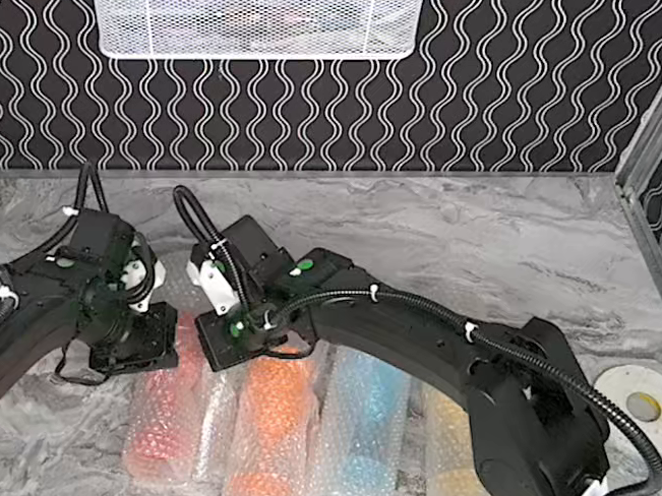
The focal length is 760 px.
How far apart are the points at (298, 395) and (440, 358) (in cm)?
32.3
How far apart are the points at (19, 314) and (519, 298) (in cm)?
75.1
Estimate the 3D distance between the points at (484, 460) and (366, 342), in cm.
13.5
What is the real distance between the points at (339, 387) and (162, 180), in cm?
49.3
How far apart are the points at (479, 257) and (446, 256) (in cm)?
4.9
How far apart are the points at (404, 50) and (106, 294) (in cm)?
48.6
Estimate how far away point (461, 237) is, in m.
1.152
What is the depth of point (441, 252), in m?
1.140
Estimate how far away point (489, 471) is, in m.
0.575
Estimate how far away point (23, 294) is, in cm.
63.6
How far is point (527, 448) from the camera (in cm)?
54.7
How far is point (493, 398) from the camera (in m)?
0.535
